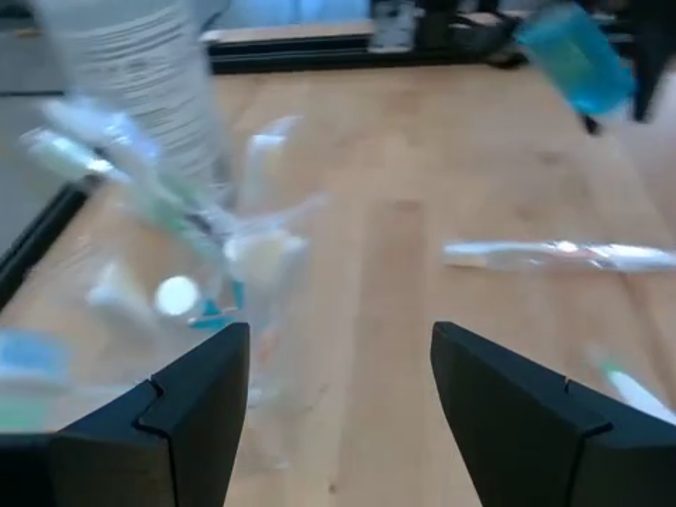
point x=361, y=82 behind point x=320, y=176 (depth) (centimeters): 13.5
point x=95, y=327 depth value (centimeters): 34.1
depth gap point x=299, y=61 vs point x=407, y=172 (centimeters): 17.5
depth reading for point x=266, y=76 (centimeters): 62.8
